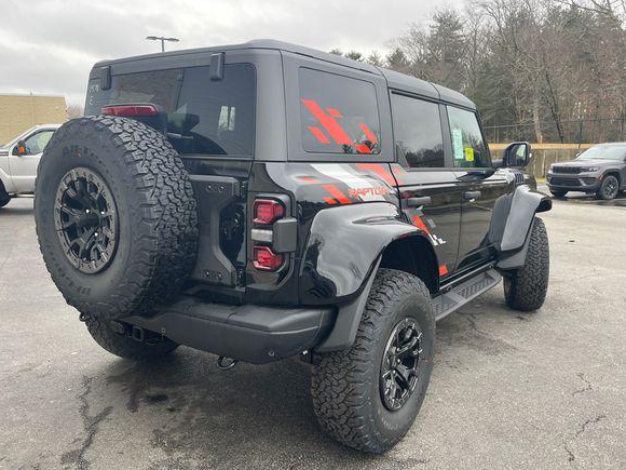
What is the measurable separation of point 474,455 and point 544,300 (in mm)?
2889

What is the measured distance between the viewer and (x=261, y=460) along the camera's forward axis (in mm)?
2462

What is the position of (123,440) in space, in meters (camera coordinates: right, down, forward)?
(-0.96, 1.04, 2.60)

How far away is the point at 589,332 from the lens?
432 cm

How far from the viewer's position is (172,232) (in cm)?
218

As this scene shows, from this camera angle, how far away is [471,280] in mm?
4196

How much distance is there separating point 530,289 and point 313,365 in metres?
2.93

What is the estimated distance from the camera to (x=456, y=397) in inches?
124

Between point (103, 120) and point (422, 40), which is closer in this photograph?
point (103, 120)

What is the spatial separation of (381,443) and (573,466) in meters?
0.91

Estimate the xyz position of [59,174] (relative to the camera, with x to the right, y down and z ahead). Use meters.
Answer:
(-1.18, -0.28, 2.41)

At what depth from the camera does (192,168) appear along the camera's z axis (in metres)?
2.44

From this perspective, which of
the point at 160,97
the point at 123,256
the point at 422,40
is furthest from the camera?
the point at 422,40

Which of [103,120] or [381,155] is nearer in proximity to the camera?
[103,120]

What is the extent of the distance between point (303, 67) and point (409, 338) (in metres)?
1.48

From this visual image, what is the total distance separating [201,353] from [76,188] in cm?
178

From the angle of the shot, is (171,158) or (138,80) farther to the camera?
(138,80)

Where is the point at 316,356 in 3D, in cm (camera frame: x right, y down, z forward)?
(2, 57, 242)

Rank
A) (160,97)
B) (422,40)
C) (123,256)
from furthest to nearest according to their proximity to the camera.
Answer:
(422,40) → (160,97) → (123,256)

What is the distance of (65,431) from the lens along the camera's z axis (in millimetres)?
2680

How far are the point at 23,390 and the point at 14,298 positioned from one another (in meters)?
2.30

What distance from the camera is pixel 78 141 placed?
2281 millimetres

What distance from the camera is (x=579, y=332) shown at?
14.2ft
